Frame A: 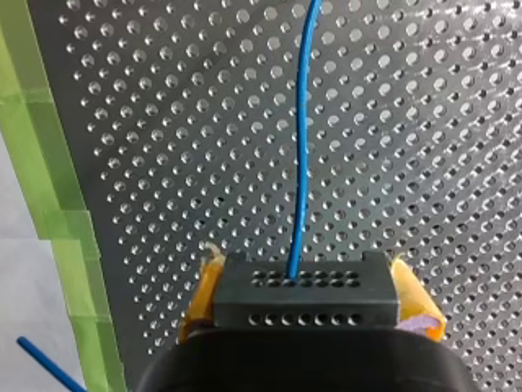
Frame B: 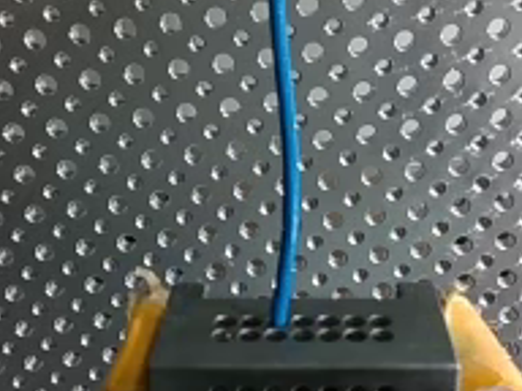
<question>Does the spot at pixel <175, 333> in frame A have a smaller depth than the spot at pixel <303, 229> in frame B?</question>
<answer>no</answer>
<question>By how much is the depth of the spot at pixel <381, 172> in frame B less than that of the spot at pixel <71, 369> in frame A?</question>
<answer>0.129m</answer>
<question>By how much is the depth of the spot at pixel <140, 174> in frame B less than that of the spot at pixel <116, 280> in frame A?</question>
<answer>0.072m</answer>
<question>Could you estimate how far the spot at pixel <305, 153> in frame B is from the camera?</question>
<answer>0.376m</answer>
